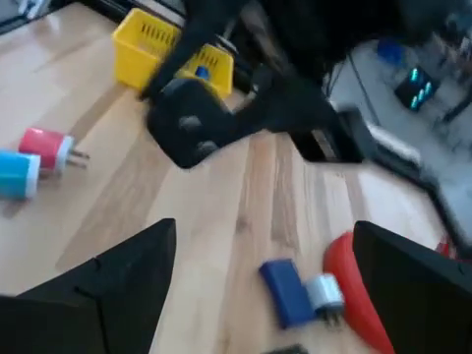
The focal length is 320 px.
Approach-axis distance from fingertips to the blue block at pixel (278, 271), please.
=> 0.161 m
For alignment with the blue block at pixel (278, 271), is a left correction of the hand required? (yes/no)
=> no
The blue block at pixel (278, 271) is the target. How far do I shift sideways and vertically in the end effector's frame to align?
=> right: 0.030 m, down: 0.135 m
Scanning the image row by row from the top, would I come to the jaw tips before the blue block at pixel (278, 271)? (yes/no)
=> yes
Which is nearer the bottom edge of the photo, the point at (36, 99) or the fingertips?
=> the fingertips
